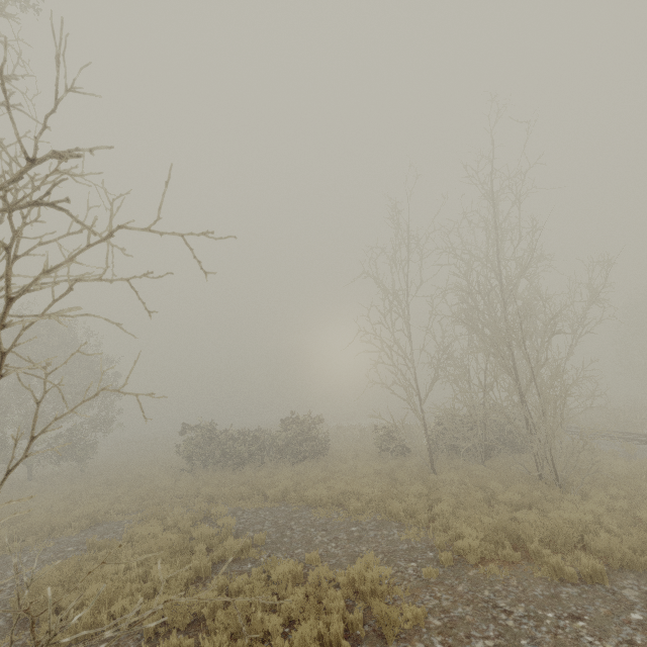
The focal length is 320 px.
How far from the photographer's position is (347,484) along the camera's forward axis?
579 inches

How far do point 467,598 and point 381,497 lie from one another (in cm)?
633

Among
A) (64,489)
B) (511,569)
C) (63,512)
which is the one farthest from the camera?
(64,489)

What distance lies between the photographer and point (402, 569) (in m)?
8.12

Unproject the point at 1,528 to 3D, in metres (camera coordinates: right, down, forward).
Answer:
(-13.32, 8.47, 13.38)

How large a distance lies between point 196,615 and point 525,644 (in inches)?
253

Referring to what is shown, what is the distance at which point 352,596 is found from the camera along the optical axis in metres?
7.08

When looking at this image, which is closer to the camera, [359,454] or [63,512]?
[63,512]

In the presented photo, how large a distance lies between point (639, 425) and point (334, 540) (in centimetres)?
2536

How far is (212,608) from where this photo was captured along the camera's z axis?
6887 millimetres

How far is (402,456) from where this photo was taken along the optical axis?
20812 mm

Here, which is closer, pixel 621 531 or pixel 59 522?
pixel 621 531

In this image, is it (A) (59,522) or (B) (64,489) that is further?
(B) (64,489)

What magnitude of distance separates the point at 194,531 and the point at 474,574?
8521 mm

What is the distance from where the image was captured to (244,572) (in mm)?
8664

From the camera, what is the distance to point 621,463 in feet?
46.2

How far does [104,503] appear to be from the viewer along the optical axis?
14.9 m

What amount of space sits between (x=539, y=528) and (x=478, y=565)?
1975 millimetres

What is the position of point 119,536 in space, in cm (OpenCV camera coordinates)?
(-767, 802, 1219)

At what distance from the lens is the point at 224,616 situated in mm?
6266

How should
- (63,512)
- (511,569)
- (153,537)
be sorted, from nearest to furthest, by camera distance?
(511,569), (153,537), (63,512)
